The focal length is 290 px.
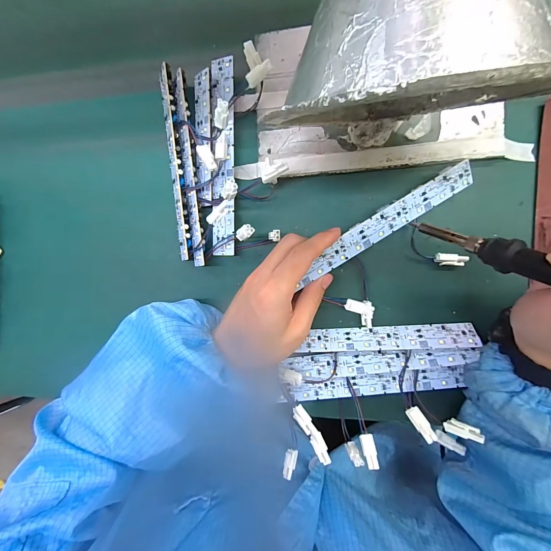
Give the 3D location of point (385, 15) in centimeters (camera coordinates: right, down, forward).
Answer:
(4.6, -10.9, 11.9)

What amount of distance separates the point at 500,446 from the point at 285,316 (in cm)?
19.5

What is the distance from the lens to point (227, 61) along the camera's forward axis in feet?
0.891

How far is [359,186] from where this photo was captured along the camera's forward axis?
0.280m

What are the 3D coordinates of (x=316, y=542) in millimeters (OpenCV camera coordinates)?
(33, 214, 241)

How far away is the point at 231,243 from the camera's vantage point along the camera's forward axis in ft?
0.941

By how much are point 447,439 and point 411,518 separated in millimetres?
93

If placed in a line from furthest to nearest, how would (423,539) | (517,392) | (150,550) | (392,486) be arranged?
(392,486), (423,539), (150,550), (517,392)

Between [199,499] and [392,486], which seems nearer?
[199,499]

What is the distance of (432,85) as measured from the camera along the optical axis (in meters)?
0.102

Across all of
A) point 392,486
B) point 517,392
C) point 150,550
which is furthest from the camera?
point 392,486

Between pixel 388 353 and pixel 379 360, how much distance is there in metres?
0.011

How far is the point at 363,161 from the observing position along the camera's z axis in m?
0.273

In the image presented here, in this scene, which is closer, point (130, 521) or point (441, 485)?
point (130, 521)

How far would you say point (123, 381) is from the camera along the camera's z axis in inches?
10.32

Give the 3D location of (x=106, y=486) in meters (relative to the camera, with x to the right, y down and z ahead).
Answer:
(-0.149, 0.185, 0.253)

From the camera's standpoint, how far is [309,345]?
28.1 cm

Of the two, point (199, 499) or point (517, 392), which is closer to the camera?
point (517, 392)

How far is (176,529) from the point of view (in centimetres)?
26.9

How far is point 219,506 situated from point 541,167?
0.433 m

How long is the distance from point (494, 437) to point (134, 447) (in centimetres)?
29.8

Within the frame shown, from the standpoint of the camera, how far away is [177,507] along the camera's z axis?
0.955 ft

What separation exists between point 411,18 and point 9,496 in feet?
1.523
